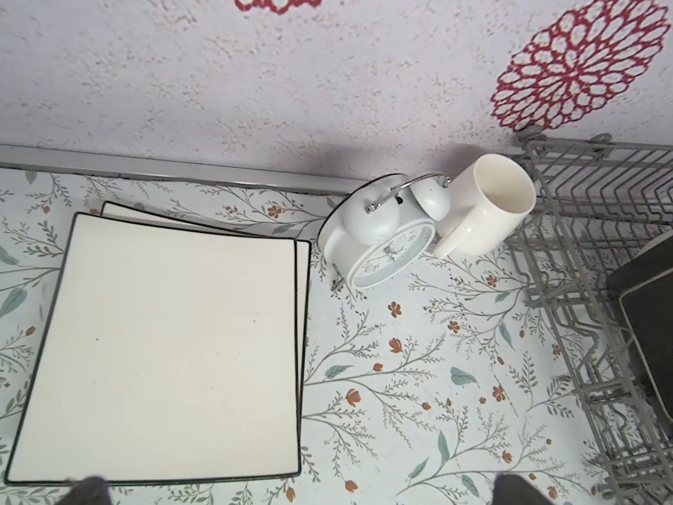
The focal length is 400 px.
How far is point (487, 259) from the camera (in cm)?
49.8
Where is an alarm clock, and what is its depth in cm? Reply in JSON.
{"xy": [375, 233], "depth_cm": 33.4}
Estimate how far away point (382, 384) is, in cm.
40.2
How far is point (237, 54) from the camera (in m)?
0.36
